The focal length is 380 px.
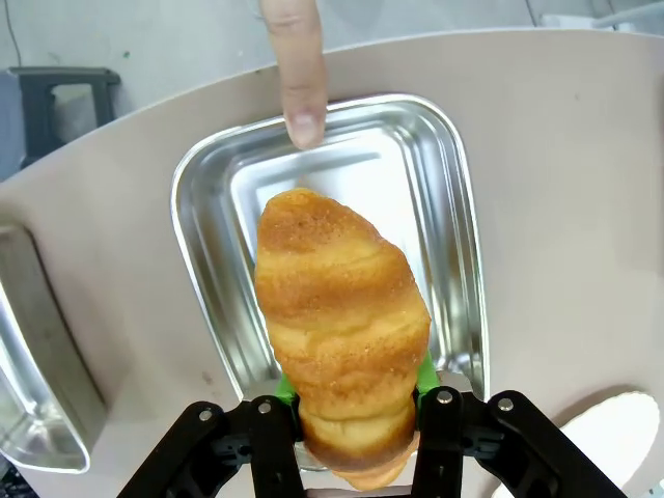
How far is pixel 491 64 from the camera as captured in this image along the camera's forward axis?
7.44 inches

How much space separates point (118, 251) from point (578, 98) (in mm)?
312

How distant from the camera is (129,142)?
0.193 metres

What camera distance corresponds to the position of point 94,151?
193 mm

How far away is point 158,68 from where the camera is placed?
98.8 cm

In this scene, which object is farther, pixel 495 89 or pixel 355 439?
pixel 495 89

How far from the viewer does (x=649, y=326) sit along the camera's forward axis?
0.803 feet

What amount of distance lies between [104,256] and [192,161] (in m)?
0.116

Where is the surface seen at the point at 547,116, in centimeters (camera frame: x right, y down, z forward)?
(13.5, -8.6, 19.8)

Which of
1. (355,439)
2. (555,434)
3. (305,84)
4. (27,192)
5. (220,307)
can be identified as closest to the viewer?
(555,434)

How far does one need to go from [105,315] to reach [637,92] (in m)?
0.413

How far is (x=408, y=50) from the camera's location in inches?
7.34

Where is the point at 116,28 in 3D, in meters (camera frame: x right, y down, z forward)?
(-0.715, -0.752, 0.945)

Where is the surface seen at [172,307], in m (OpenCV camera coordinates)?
(-0.100, 0.033, 0.222)

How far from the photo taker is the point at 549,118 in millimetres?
198

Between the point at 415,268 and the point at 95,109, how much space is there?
3.638 ft

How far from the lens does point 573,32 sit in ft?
0.595

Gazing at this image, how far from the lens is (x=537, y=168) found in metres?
0.207

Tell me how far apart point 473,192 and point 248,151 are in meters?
0.130

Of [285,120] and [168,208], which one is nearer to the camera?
[285,120]

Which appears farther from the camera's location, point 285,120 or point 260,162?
point 260,162

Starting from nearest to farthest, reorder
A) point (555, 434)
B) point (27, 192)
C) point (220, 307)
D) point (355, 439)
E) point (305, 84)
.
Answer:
point (555, 434) < point (355, 439) < point (305, 84) < point (220, 307) < point (27, 192)

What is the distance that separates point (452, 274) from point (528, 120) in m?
0.108
